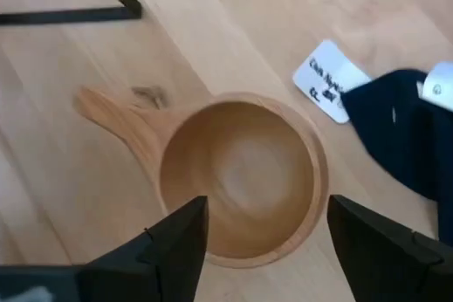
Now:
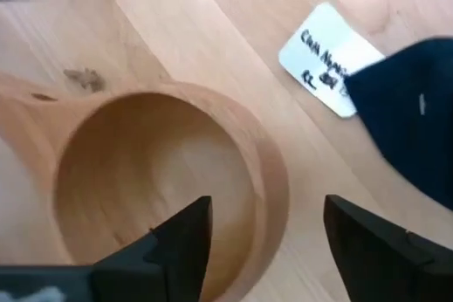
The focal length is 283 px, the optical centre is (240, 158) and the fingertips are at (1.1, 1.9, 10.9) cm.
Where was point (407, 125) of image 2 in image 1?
[384, 129]
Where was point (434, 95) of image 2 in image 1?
[401, 109]
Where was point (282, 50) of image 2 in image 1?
[295, 72]
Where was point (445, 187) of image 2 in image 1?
[411, 175]
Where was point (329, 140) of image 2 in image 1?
[328, 140]
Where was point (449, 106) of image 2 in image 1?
[411, 117]
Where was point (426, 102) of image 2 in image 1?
[396, 113]
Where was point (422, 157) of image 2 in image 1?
[395, 153]
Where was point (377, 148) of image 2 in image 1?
[364, 146]
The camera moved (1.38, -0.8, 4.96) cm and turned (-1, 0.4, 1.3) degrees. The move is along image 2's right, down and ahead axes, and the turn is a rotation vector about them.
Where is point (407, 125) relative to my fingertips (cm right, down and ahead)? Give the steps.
Match in image 1: (384, 129)
Lens distortion: small
With the camera's turn undone = (384, 129) rotated by (1, -0.4, -1.3) degrees = (381, 121)
Disparity in x = 381 − 407 = -26 px
Pixels from centre = 381 − 240 = 141 px
Depth = (focal length × move right − pixels from centre × move ahead) / disparity = (283 × 1.38 − 141 × 4.96) / (-26) = (390.54 − 699.36) / (-26) = -308.82 / (-26) = 11.9 cm
Right of the camera = (x − centre x) × depth / focal length = (407 − 240) × 11.9 / 283 = 7.0 cm
Down from the camera = (y − centre y) × depth / focal length = (125 − 158) × 11.9 / 283 = -1.4 cm
Offset = (right, down, depth) − fingertips = (7.0, -1.4, 11.9) − (1.1, 1.9, 10.9) = (5.9, -3.3, 1.0) cm
Between the fingers? no
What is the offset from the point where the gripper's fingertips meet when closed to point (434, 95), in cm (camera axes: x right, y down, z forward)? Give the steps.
Match in image 1: (401, 109)
Lens distortion: small
With the camera's turn undone = (401, 109) rotated by (1, -0.4, -1.3) degrees = (398, 100)
Disparity in x = 398 − 434 = -36 px
Pixels from centre = 398 − 240 = 158 px
Depth = (focal length × move right − pixels from centre × move ahead) / disparity = (283 × 1.38 − 158 × 4.96) / (-36) = (390.54 − 783.68) / (-36) = -393.14 / (-36) = 10.9 cm
Right of the camera = (x − centre x) × depth / focal length = (434 − 240) × 10.9 / 283 = 7.5 cm
Down from the camera = (y − centre y) × depth / focal length = (95 − 158) × 10.9 / 283 = -2.4 cm
Offset = (right, down, depth) − fingertips = (7.5, -2.4, 10.9) − (1.1, 1.9, 10.9) = (6.4, -4.3, 0.0) cm
Between the fingers? no
